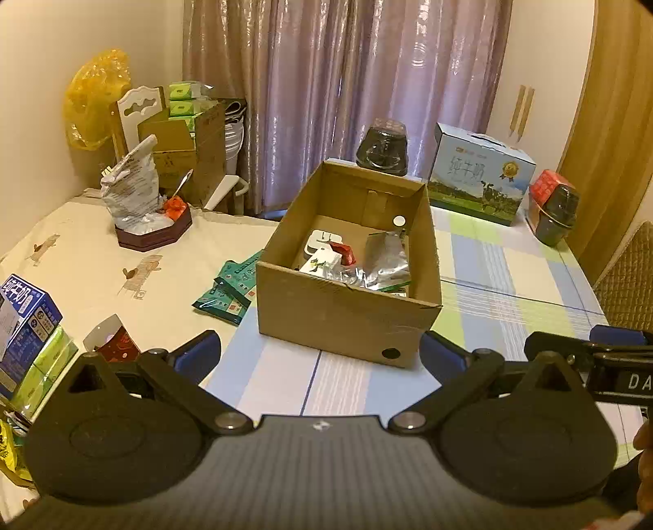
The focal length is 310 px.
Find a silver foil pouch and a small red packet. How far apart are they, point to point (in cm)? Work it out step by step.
Silver foil pouch: pixel (385, 255), depth ≈ 47.9 cm
Small red packet: pixel (345, 253), depth ≈ 48.7 cm
Offset across the image ≈ 6.5 cm
Depth offset = 48.7 − 47.9 = 0.8 cm
Straight-line distance = √(offset across the image² + depth offset²) = √(6.5² + 0.8²) = 6.5 cm
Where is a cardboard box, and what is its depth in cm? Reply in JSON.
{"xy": [338, 322], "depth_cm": 35.3}
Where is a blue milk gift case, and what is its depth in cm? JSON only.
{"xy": [479, 173], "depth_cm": 66.8}
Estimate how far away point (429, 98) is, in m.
1.37
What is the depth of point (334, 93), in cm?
145.4
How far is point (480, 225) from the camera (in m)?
0.72
